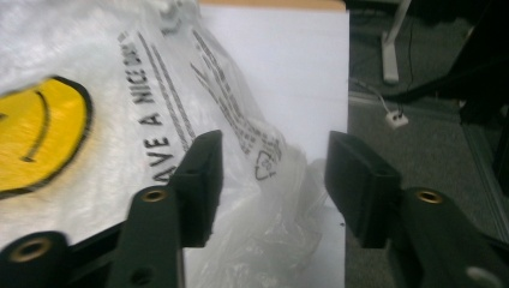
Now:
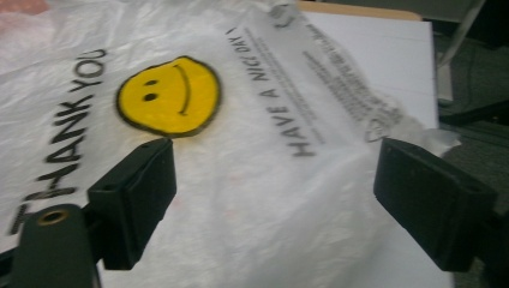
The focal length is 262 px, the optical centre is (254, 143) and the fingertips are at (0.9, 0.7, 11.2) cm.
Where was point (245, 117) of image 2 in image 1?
[114, 155]
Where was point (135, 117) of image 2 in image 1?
out of view
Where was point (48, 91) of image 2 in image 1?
out of view
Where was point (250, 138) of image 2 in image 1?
[113, 187]
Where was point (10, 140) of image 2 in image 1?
out of view
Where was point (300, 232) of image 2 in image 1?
out of view
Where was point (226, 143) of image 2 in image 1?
[81, 197]
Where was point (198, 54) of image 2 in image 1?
[73, 72]
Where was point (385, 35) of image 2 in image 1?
[300, 32]
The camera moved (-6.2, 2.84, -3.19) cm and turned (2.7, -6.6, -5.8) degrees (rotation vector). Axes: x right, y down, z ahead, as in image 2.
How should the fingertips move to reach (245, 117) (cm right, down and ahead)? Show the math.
Match in image 1: (114, 155)
Lens distortion: small
Without the rotation = (114, 155) rotated by (-2.7, 6.6, 5.8) degrees = (149, 154)
Disparity in x = 149 - 245 = -96 px
Pixels from centre = 149 - 254 = -105 px
Depth = (focal length * move right - pixels from centre * move ahead) / disparity = (262 * (-6.2) - (-105) * (-3.19)) / (-96) = (-1624.4 - 334.95) / (-96) = -1959.35 / (-96) = 20.4 cm
Right of the camera = (x - centre x) * depth / focal length = (245 - 254) * 20.4 / 262 = -0.7 cm
Down from the camera = (y - centre y) * depth / focal length = (117 - 143) * 20.4 / 262 = -2.0 cm
From the fingertips = (right, down, depth) - fingertips = (-0.7, -2.0, 20.4) - (0.9, 0.7, 11.2) = (-1.6, -2.7, 9.2) cm
Would the fingertips close on that exact spot? no
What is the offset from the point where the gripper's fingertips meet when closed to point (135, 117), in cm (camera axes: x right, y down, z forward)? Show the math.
Match in image 1: out of view, so can't triangulate
Depth ~ 20.9 cm
Right of the camera = (x - centre x) * depth / focal length = (135 - 254) * 20.9 / 262 = -9.5 cm
Down from the camera = (y - centre y) * depth / focal length = (117 - 143) * 20.9 / 262 = -2.1 cm
From the fingertips = (right, down, depth) - fingertips = (-9.5, -2.1, 20.9) - (0.9, 0.7, 11.2) = (-10.4, -2.8, 9.7) cm
Would the fingertips close on that exact spot? no
